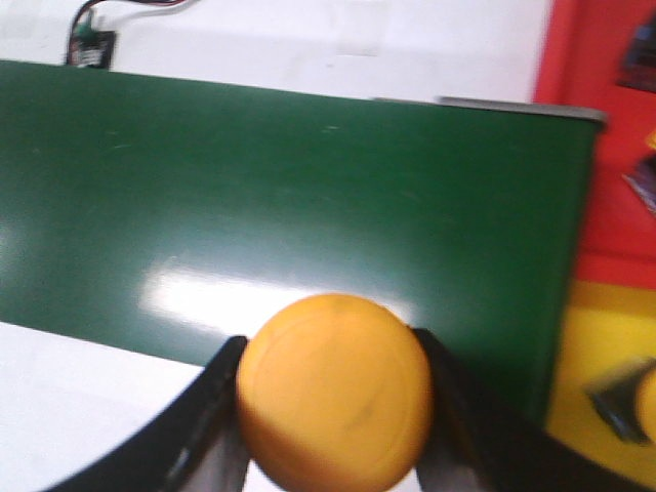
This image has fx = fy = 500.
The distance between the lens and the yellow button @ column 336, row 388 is 88 millimeters.
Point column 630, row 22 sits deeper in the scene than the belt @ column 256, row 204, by 54 millimeters.
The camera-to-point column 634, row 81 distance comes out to 294 millimeters.
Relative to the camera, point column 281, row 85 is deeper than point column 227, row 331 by 102 millimeters.
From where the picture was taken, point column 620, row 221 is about 282 millimeters away.
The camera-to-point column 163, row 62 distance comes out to 372 millimeters.
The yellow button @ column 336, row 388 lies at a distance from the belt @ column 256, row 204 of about 179 millimeters.
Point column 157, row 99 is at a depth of 282 millimeters.
